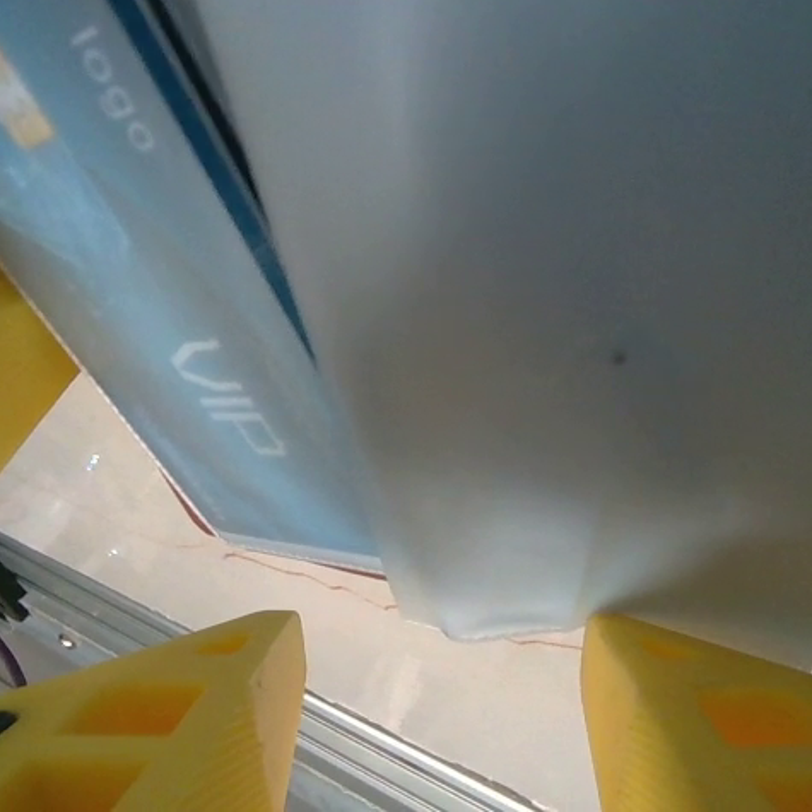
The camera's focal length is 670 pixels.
> A tray lid slides in from the camera's right side. Which is hidden last: the loose pale sleeve at (609, 300) or the blue card at (149, 334)?
the blue card
> Loading items starting from the right side of the image, is the blue card at (149, 334) loaded before or after the loose pale sleeve at (609, 300)?
after
